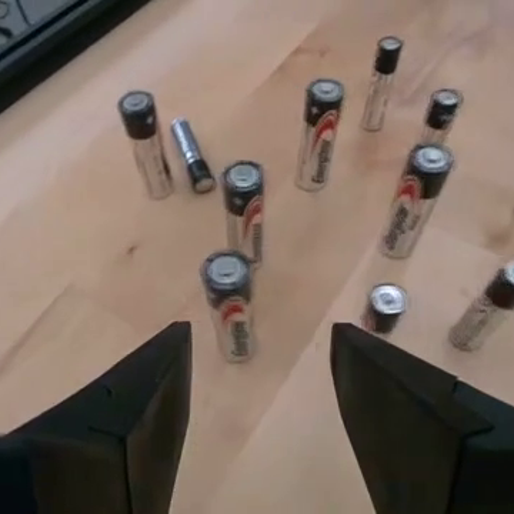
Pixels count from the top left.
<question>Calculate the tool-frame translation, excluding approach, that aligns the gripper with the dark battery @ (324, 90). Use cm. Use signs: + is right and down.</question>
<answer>[2.5, -5.7]</answer>
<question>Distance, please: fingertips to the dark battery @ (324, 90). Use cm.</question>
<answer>10.2</answer>
